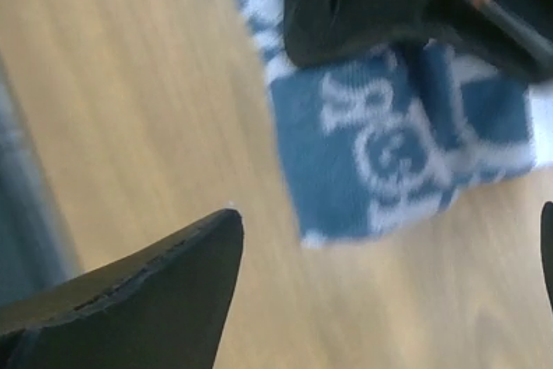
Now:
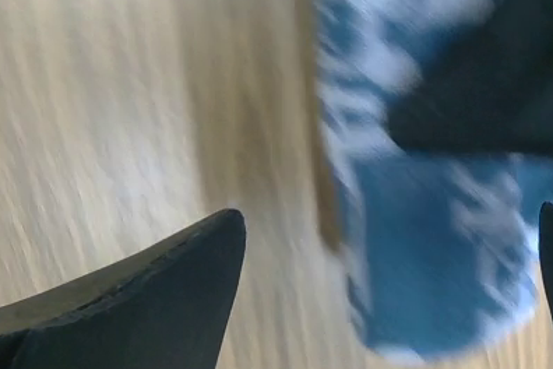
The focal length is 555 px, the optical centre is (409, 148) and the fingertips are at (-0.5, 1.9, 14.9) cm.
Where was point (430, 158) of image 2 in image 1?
[315, 67]
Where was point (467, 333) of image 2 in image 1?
[359, 221]
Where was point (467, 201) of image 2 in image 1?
[339, 105]
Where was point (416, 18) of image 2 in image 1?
out of view
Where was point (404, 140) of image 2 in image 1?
[297, 59]
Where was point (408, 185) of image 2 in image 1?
[304, 92]
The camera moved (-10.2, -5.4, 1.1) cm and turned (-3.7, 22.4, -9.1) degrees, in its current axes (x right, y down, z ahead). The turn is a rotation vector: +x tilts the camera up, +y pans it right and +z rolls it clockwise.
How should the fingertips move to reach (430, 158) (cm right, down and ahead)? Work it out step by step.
Match in image 1: (315, 67)
Lens distortion: small
Without the rotation = (315, 67) rotated by (3.7, -22.4, 9.1) degrees = (81, -22)
Disparity in x = 81 − 430 = -349 px
Pixels from centre = 81 − 409 = -328 px
Depth = (focal length × move right − pixels from centre × move ahead) / disparity = (555 × (-10.2) − (-328) × 1.1) / (-349) = (-5661 − (-360.8)) / (-349) = -5300.2 / (-349) = 15.2 cm
Right of the camera = (x − centre x) × depth / focal length = (430 − 409) × 15.2 / 555 = 0.6 cm
Down from the camera = (y − centre y) × depth / focal length = (158 − 148) × 15.2 / 555 = 0.3 cm
Offset = (right, down, depth) − fingertips = (0.6, 0.3, 15.2) − (-0.5, 1.9, 14.9) = (1.1, -1.6, 0.3) cm
Between the fingers? maybe
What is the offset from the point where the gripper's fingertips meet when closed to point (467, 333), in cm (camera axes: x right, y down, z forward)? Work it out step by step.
Match in image 1: (359, 221)
Lens distortion: small
Without the rotation = (359, 221) rotated by (3.7, -22.4, 9.1) degrees = (112, 163)
Disparity in x = 112 − 467 = -355 px
Pixels from centre = 112 − 409 = -297 px
Depth = (focal length × move right − pixels from centre × move ahead) / disparity = (555 × (-10.2) − (-297) × 1.1) / (-355) = (-5661 − (-326.7)) / (-355) = -5334.3 / (-355) = 15.0 cm
Right of the camera = (x − centre x) × depth / focal length = (467 − 409) × 15.0 / 555 = 1.6 cm
Down from the camera = (y − centre y) × depth / focal length = (333 − 148) × 15.0 / 555 = 5.0 cm
Offset = (right, down, depth) − fingertips = (1.6, 5.0, 15.0) − (-0.5, 1.9, 14.9) = (2.1, 3.1, 0.1) cm
Between the fingers? no
